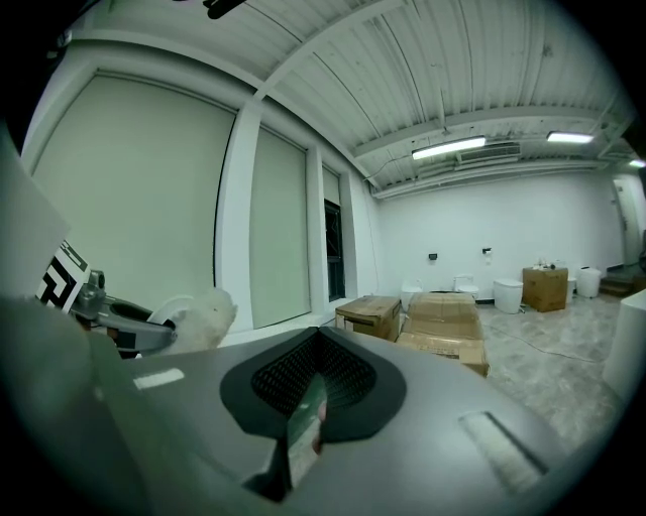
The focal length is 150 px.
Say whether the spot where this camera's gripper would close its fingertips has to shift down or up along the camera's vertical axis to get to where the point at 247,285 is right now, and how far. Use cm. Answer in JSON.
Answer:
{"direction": "down", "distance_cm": 15.4}

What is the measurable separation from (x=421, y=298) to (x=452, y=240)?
7.308 feet

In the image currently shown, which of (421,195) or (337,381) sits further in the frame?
(421,195)

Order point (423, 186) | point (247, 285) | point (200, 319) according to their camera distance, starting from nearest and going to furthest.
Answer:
point (200, 319), point (247, 285), point (423, 186)

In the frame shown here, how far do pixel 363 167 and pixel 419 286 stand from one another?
2404 millimetres

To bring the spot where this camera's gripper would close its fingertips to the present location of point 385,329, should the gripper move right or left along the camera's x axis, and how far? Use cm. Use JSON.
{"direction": "right", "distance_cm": 57.1}

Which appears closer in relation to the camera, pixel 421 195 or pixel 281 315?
pixel 281 315

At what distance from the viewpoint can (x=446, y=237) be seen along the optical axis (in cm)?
243.4

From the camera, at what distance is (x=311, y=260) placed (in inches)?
66.75

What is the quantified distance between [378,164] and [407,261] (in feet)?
6.543

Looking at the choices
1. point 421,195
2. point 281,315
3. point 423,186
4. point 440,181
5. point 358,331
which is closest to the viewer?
point 358,331

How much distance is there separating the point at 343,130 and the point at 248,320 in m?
2.501

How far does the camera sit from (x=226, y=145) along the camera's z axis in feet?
3.446

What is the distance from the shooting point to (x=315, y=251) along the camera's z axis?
5.471 feet

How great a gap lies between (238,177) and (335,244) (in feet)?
5.569

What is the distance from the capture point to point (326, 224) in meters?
2.338

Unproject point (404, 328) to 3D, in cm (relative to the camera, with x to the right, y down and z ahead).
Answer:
(61.6, 52.0, 96.7)

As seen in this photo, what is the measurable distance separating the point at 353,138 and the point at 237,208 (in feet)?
6.613

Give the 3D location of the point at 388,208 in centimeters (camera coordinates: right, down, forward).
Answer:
(155.1, -109.5, 319.2)

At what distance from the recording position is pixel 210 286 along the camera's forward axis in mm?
952

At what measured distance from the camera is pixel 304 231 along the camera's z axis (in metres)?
1.708

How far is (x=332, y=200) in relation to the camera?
2.252 metres

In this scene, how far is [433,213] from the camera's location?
8.501ft

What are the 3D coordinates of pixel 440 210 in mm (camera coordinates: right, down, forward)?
(2402, -922, 2495)

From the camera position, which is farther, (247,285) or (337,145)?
(337,145)

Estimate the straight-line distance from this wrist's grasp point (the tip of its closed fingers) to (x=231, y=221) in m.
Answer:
1.078

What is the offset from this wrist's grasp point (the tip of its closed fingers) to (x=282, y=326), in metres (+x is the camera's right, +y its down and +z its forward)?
(-0.292, 0.508, 1.045)
